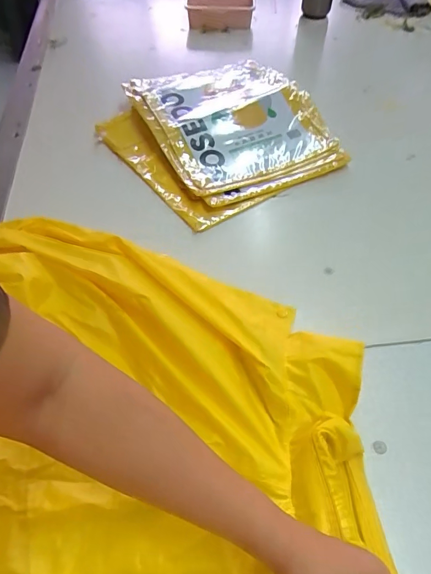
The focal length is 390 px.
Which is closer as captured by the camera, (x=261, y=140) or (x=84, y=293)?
(x=84, y=293)

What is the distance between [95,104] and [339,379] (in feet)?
3.342

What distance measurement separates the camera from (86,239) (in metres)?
0.516

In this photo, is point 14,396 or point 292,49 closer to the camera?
point 14,396

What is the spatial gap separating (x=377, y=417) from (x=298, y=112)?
0.558 m

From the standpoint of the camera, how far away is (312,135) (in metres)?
0.710

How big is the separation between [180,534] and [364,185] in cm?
56.1

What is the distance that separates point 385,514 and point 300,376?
0.154m

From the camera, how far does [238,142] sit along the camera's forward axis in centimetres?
68.8

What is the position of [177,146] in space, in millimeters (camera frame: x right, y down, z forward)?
(-63, -234, 675)

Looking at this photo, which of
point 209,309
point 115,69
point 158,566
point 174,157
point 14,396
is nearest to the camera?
point 14,396

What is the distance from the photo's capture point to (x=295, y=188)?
0.651m

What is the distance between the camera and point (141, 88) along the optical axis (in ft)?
2.498

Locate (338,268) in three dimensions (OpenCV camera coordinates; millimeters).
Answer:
(174, -25, 555)

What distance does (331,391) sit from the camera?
0.413 meters

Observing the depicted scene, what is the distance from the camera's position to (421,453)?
40.0cm

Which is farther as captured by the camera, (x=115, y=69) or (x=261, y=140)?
(x=115, y=69)

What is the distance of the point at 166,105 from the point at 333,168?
1.053 ft

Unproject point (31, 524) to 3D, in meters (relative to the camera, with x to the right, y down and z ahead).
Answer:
(-0.165, 0.214, 0.337)

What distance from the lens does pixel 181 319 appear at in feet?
1.472

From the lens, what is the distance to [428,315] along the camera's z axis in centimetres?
52.8

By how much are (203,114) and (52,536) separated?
2.152ft

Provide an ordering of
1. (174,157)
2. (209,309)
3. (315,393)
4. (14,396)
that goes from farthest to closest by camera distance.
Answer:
(174,157) > (209,309) > (315,393) > (14,396)
